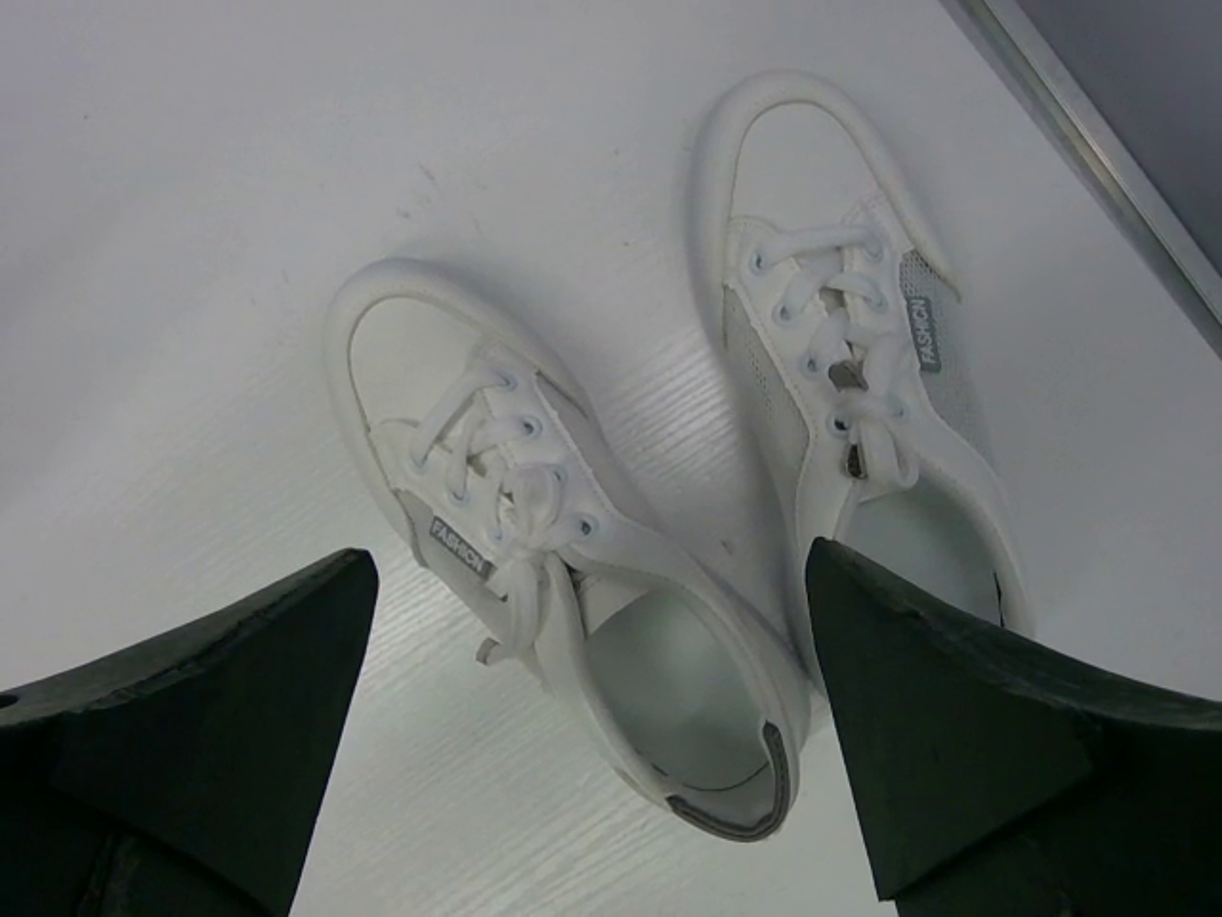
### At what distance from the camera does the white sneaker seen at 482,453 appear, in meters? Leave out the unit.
0.244

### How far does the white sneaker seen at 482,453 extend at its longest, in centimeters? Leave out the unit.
22.7

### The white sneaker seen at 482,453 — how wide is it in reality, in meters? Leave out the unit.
0.067

